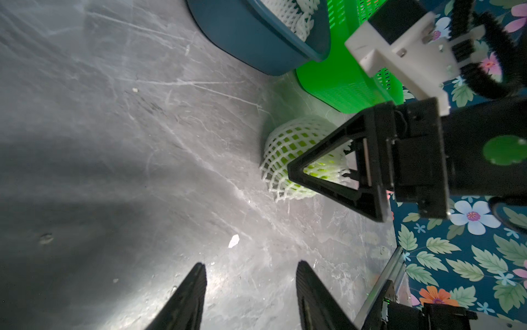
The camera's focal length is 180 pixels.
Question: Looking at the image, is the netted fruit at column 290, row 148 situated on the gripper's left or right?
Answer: right

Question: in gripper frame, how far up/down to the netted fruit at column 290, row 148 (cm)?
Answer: up 2.2 cm

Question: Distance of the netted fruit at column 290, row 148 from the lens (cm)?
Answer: 17.7 cm

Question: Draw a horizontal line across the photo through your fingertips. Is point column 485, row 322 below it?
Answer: yes

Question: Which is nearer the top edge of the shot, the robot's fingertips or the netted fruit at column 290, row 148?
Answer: the netted fruit at column 290, row 148

